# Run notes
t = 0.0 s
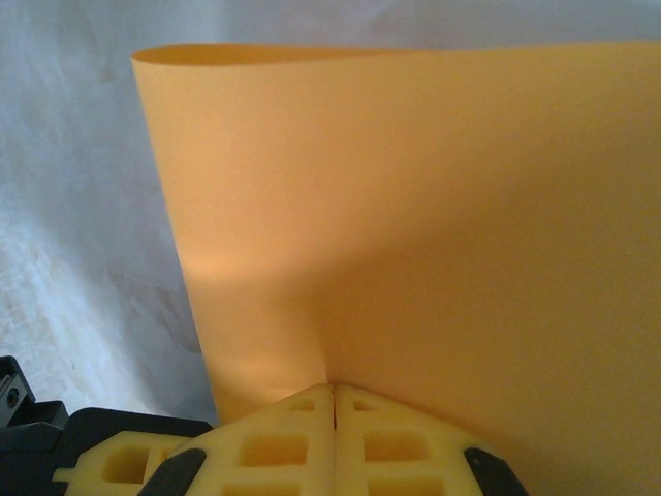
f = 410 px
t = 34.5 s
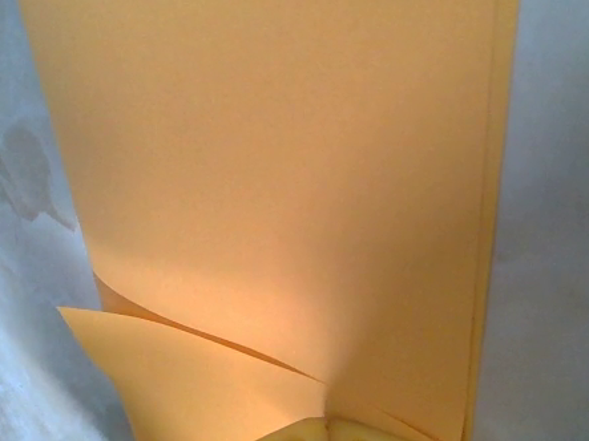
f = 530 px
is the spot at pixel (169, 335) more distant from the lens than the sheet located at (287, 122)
Yes
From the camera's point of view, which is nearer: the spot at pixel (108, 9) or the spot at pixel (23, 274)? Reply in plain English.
Of the spot at pixel (108, 9) and the spot at pixel (23, 274), the shallower in depth is the spot at pixel (108, 9).
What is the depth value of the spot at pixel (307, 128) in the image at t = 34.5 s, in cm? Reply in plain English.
The photo places the spot at pixel (307, 128) in the image at t = 34.5 s at a depth of 7.2cm.
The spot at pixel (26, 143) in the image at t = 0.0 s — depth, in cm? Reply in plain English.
Seen from the camera, the spot at pixel (26, 143) in the image at t = 0.0 s lies at a depth of 17.7cm.
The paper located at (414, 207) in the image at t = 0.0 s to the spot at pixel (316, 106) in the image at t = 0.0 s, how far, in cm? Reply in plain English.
Measured point to point, the paper located at (414, 207) in the image at t = 0.0 s and the spot at pixel (316, 106) in the image at t = 0.0 s are 2.3cm apart.
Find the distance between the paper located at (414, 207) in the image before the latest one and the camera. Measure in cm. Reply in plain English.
The photo places the paper located at (414, 207) in the image before the latest one at a depth of 6.2cm.
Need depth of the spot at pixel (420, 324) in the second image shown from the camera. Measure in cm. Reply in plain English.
The spot at pixel (420, 324) in the second image shown lies at roughly 6.9cm from the camera.
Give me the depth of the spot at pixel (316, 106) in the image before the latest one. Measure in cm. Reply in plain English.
The spot at pixel (316, 106) in the image before the latest one sits 6.6cm from the camera.
